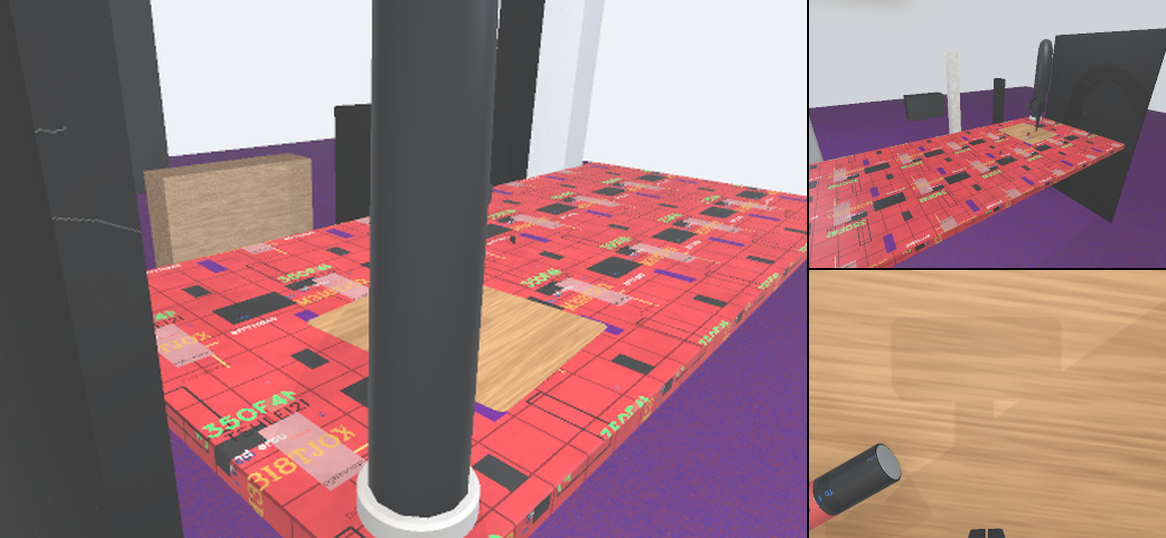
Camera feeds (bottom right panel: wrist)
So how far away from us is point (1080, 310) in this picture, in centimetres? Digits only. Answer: 14.3
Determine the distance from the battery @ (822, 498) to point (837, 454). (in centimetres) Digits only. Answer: 2.3
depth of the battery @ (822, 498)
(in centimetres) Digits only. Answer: 13.5
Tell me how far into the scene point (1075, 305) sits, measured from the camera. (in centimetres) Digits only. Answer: 14.3
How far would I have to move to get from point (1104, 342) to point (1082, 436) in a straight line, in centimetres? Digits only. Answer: 4.2
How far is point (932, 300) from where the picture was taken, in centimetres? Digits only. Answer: 14.4
